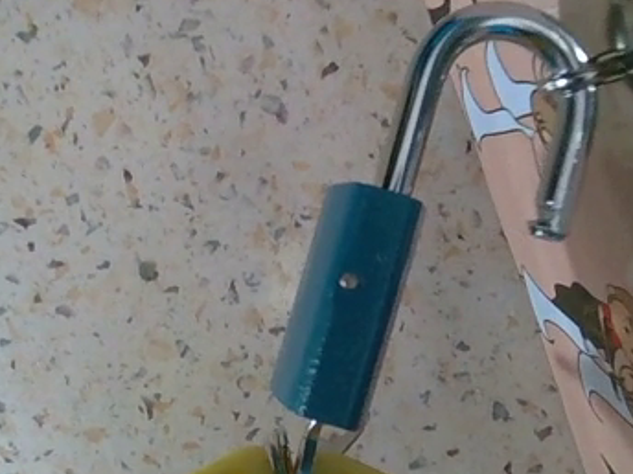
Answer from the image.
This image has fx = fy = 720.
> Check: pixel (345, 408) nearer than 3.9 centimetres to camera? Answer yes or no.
No.
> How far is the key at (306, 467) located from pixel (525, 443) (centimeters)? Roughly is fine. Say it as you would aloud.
Seven centimetres.
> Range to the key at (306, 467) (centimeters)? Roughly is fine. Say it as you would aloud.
Eight centimetres.
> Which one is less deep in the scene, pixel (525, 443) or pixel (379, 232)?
Pixel (379, 232).
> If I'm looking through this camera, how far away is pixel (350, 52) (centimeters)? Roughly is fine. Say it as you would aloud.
Thirteen centimetres.
